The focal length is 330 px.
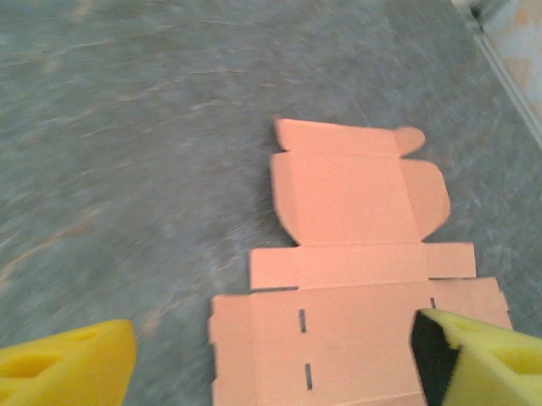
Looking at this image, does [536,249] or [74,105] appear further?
[536,249]

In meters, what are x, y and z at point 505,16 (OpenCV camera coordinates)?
(0.403, -0.321, 0.575)

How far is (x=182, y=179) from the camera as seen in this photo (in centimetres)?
31.2

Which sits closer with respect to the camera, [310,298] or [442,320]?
[442,320]

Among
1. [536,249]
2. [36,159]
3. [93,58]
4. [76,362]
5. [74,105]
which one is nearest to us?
[76,362]

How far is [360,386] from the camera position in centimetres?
29.3

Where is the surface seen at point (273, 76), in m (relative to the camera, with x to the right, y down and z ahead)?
(0.003, -0.147, 0.386)

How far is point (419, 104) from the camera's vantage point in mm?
441

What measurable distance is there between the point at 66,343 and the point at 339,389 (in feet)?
0.889

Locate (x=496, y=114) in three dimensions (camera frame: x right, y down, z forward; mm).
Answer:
(325, -128, 480)

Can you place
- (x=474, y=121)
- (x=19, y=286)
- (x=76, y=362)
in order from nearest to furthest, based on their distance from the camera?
1. (x=76, y=362)
2. (x=19, y=286)
3. (x=474, y=121)

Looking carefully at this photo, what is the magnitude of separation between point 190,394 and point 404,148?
0.343 m

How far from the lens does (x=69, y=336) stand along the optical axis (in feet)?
0.251

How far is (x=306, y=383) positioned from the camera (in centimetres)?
28.1

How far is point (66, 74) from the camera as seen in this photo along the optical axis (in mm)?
315

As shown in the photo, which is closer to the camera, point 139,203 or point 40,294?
point 40,294

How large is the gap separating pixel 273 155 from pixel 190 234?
11.7 cm

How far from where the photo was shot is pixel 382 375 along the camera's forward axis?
11.88 inches

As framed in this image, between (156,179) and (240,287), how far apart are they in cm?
12.5

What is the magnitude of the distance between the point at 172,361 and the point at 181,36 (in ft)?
1.086

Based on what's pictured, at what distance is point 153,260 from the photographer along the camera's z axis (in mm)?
280

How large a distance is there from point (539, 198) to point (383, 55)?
11.09 inches

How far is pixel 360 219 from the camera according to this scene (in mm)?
352
